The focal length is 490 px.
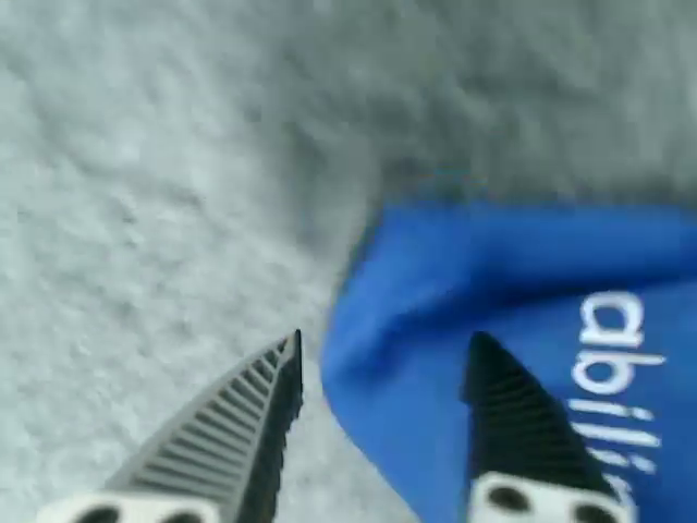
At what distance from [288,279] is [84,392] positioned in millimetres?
86

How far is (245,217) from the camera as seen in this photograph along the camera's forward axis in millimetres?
135

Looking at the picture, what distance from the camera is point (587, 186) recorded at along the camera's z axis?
13.6 centimetres

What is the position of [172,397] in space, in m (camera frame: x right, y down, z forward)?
(-0.058, 0.049, 0.175)

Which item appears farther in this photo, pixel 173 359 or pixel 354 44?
pixel 173 359

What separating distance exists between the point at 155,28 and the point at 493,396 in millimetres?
105

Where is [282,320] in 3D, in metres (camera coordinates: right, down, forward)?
(-0.017, 0.020, 0.157)

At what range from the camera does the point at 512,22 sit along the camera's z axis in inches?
4.44

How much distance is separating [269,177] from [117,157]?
0.038m

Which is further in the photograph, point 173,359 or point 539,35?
point 173,359

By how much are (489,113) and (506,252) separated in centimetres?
3.9

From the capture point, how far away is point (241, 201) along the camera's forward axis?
13.2 cm

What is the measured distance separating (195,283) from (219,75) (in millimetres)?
61

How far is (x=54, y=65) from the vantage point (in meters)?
0.111

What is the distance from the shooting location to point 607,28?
0.377 feet

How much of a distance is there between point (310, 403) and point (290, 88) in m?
0.106

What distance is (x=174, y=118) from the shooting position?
11.9 cm

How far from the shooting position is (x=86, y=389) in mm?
170

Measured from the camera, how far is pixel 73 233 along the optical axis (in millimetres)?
136

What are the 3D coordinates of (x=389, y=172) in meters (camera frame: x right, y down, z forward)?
(0.014, -0.022, 0.130)
